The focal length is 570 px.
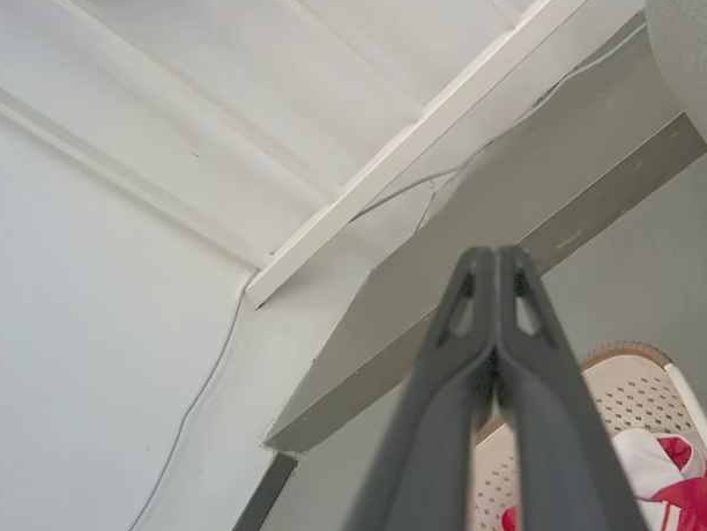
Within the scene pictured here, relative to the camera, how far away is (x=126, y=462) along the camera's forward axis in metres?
1.026

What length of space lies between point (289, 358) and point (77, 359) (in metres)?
0.333

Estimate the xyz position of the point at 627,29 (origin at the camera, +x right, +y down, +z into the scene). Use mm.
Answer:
(452, -392, 846)

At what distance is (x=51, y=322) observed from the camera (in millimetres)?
968

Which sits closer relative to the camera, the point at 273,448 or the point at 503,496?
the point at 503,496

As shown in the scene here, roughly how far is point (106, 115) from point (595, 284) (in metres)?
0.792

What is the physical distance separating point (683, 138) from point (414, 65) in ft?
1.738

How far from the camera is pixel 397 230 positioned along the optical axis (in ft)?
3.878

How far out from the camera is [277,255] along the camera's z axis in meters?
1.035

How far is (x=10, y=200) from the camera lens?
3.074 feet

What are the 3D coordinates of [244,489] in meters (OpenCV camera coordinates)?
(-0.185, 0.399, 1.114)

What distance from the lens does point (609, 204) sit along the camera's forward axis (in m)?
0.723

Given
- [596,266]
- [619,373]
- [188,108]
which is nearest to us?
[619,373]

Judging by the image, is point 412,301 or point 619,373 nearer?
point 619,373

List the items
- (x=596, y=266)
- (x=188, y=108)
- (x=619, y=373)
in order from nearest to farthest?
(x=619, y=373)
(x=596, y=266)
(x=188, y=108)

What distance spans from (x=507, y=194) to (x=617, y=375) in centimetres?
46.3

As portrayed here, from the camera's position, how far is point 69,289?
97.5cm

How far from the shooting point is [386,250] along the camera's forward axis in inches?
46.36

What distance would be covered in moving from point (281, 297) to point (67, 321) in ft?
1.073

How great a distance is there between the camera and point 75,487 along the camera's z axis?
0.999 meters

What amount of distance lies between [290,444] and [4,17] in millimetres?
824

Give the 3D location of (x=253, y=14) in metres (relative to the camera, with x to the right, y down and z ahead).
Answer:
(-0.167, -0.428, 0.989)

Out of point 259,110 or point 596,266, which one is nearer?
point 596,266
